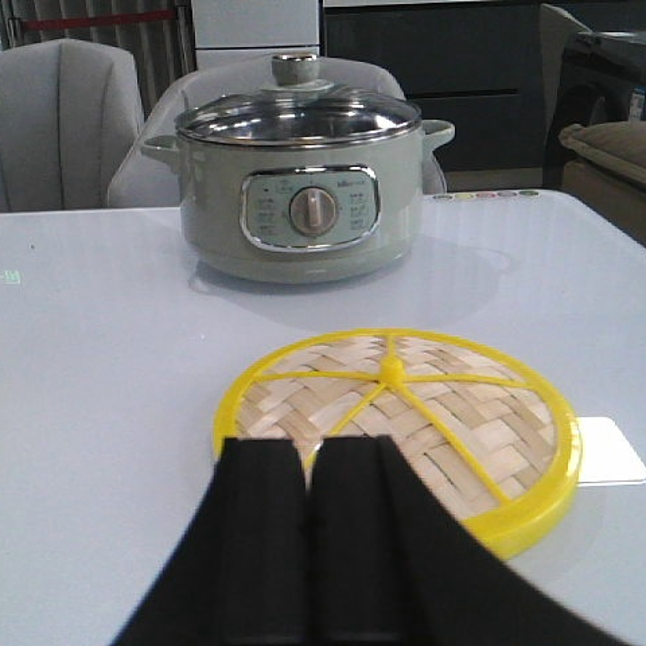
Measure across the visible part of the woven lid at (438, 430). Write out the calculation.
Actual span ≈ 21.4 cm
Edge pixels: (258, 363), (575, 482)
Span in pixels = √((575 - 258)² + (482 - 363)²) = 339 px
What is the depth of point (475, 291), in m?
0.611
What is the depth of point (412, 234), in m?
0.643
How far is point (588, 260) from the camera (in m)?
0.667
